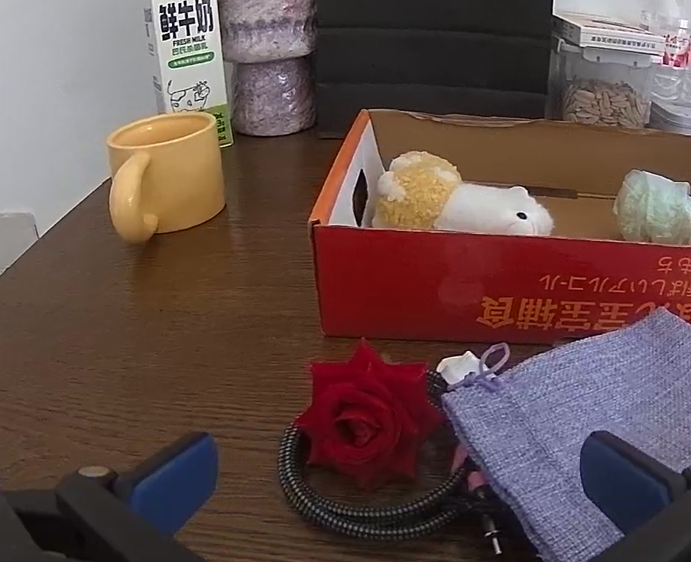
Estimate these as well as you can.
Q: Depth of the point at x=259, y=346 from the viewer (inches)? No need to be exact.
A: 13
Q: Depth of the point at x=132, y=341 from the viewer (inches)? No need to be exact.
A: 13
Q: Depth of the point at x=487, y=341 from the viewer (inches)? No need to be exact.
A: 12
Q: Depth of the point at x=160, y=550 from the viewer (inches)? No need to be exact.
A: 3
Q: Depth of the point at x=393, y=69 from the viewer (inches)? No need to be exact.
A: 23
Q: Depth of the point at x=245, y=207 from the viewer (inches)? No need to be exact.
A: 19
Q: Where along the depth axis is the point at x=378, y=459, counting from the camera (inches)? No need to be exact.
A: 9
Q: Tell me the distance between the point at x=245, y=207 and the point at x=160, y=550. (Unit: inches) No need to be exact.
A: 17
